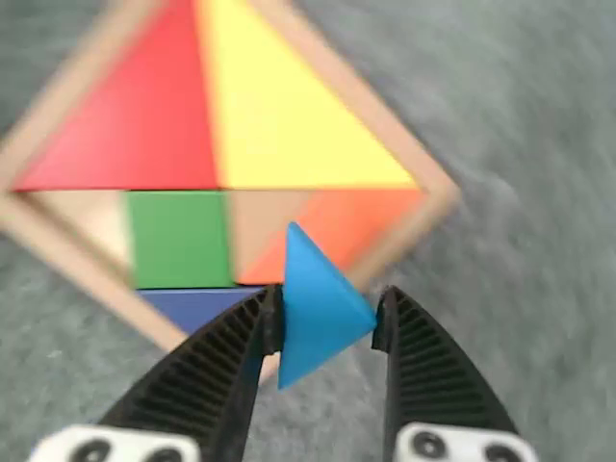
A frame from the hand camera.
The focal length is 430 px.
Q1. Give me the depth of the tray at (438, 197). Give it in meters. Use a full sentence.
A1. The tray at (438, 197) is at a depth of 0.165 m.

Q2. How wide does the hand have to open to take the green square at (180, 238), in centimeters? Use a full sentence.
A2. The span of the green square at (180, 238) from edge to edge is 3.5 cm.

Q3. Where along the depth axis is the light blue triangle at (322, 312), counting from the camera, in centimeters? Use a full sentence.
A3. The camera is separated from the light blue triangle at (322, 312) by 12.3 cm.

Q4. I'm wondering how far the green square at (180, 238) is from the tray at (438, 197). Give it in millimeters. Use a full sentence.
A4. The vector from the tray at (438, 197) to the green square at (180, 238) has a length of 98 mm.

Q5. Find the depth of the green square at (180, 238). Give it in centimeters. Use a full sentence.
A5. The estimated depth of the green square at (180, 238) from the camera is 15.9 cm.

